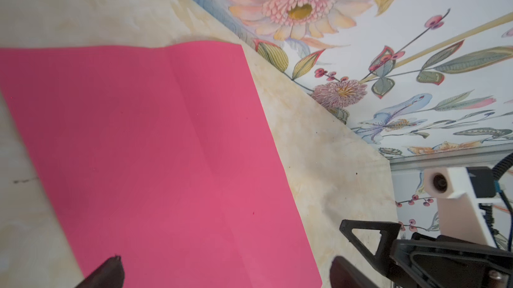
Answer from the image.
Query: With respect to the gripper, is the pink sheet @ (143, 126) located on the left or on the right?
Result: The pink sheet @ (143, 126)? left.
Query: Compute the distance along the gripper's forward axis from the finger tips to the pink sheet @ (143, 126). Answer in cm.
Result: The pink sheet @ (143, 126) is 8.0 centimeters ahead.
